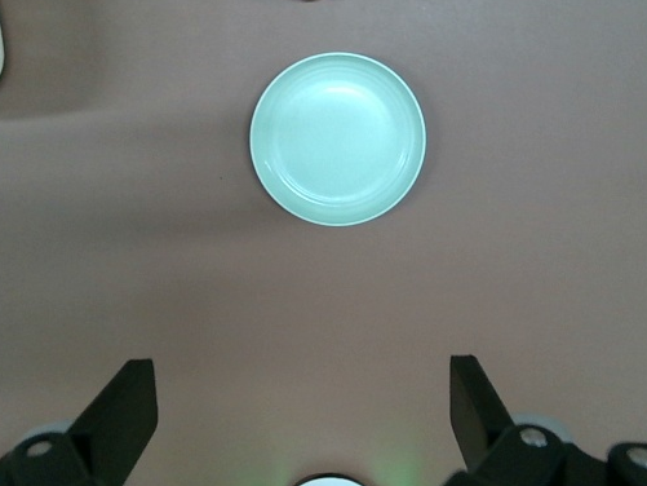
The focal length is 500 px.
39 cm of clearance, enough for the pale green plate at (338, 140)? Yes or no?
yes

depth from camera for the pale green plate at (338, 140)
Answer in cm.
56.4

